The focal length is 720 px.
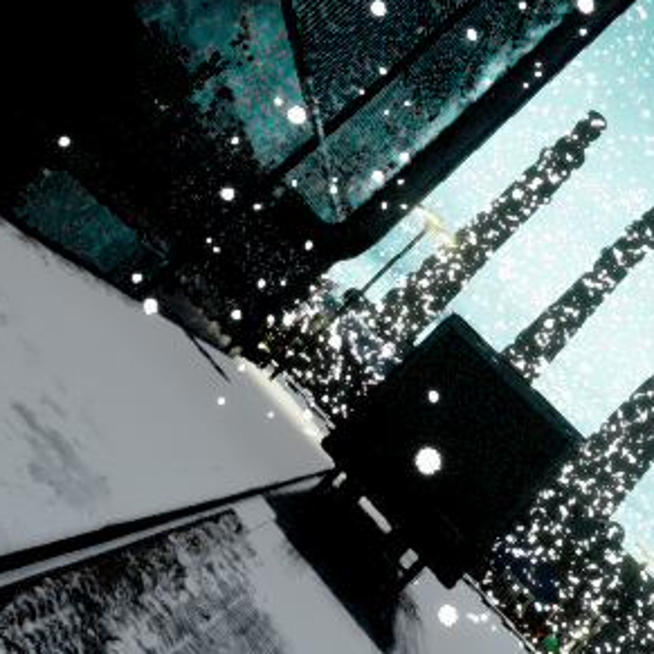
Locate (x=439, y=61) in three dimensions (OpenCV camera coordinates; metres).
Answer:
(2.75, -6.49, 16.56)

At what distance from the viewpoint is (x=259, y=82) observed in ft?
37.3

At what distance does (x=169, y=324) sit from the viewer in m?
15.8

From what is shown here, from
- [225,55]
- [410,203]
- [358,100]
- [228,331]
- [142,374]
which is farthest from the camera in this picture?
[228,331]

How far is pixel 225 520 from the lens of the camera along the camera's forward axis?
824cm

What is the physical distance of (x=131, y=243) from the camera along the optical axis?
41.6 feet

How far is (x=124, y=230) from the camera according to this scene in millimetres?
12119

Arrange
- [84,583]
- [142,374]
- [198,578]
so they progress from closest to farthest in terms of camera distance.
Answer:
[84,583]
[198,578]
[142,374]

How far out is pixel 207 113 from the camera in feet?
36.1

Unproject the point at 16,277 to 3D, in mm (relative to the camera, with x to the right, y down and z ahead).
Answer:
(-3165, -566, 7498)

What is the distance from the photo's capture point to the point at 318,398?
67.6 metres

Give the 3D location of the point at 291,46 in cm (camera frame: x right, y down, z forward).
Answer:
(-58, -462, 1115)

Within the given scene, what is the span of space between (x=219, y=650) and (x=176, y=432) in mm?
3094

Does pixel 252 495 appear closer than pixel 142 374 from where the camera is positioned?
No

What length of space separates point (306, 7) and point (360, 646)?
8.91 metres

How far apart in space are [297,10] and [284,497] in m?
7.90

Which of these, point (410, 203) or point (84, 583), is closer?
point (84, 583)

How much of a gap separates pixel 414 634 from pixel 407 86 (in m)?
11.4

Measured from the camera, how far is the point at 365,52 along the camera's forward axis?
13.3 m

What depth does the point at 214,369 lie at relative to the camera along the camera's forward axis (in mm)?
16560

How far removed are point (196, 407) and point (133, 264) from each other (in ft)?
12.7

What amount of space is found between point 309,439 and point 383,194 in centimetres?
1014
